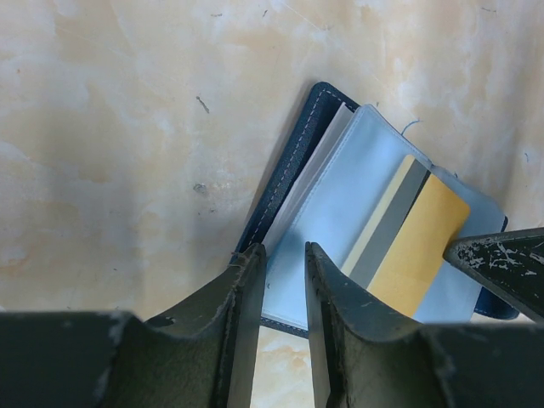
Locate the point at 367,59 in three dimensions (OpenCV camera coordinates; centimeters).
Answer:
(3.8, -5.8, 14.6)

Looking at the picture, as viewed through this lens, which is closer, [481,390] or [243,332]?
[481,390]

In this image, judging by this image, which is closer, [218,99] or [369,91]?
[218,99]

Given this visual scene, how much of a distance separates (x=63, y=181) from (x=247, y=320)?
70mm

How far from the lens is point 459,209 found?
6.88 inches

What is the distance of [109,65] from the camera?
0.110m

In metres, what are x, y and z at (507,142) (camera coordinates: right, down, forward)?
(0.125, -0.033, 0.190)

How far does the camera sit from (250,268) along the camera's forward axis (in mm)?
117

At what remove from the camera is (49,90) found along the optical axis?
0.104m

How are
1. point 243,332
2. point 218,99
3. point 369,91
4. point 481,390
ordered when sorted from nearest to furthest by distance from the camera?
point 481,390
point 243,332
point 218,99
point 369,91

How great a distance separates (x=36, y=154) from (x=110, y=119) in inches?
0.88

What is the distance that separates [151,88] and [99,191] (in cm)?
3.6

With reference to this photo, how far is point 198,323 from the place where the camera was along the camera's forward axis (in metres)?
0.072

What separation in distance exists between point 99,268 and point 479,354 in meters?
0.114

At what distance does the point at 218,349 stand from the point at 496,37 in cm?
19.3

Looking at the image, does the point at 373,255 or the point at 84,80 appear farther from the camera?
the point at 373,255

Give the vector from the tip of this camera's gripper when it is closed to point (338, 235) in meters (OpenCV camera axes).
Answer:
(0.024, -0.007, 0.001)

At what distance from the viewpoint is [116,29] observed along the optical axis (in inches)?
4.28

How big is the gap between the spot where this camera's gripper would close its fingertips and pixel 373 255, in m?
0.043

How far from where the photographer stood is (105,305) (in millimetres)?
121

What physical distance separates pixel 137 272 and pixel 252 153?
0.186 ft

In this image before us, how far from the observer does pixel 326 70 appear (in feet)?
0.457

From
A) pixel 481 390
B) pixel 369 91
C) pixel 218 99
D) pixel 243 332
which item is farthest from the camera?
pixel 369 91

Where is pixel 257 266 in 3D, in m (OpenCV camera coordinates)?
(-0.005, 0.022, 0.128)

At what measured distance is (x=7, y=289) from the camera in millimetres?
108

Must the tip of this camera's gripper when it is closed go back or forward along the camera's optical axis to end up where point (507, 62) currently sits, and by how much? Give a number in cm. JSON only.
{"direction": "forward", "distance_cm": 3.1}

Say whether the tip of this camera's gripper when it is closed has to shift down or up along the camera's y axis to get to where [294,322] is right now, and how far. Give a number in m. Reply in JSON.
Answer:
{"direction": "down", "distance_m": 0.029}
